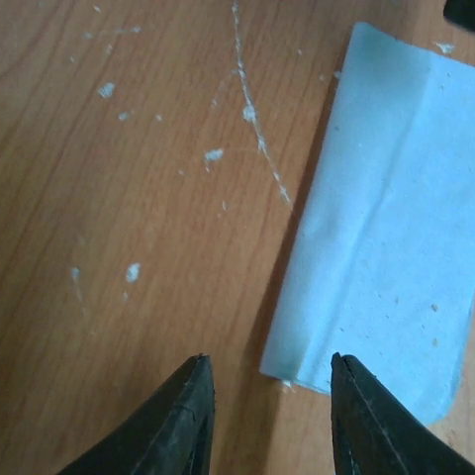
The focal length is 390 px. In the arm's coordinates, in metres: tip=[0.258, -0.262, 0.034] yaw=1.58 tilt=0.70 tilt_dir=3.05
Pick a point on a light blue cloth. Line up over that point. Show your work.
Light blue cloth: pixel (379, 287)
Going straight down, the gripper lands at: (265, 373)
Offset right in the image ≈ 0.038 m
Offset up in the image ≈ 0.027 m
Image right, in the arm's axes = (cos(yaw), sin(yaw)) = (cos(1.58), sin(1.58)) = (-0.009, 1.000)
Image up, in the arm's axes = (-sin(yaw), cos(yaw)) = (-1.000, -0.009)
Move = offset right · image right + offset up · image up = 0.038 · (-0.009, 1.000) + 0.027 · (-1.000, -0.009) = (-0.027, 0.038) m
Goal = tip + move = (0.258, -0.262) + (-0.027, 0.038) = (0.231, -0.224) m
Distance to move = √((-0.027)² + 0.038²) = 0.047 m
Lined up before the move (within 0.02 m)? 0.047 ≥ 0.02, so no
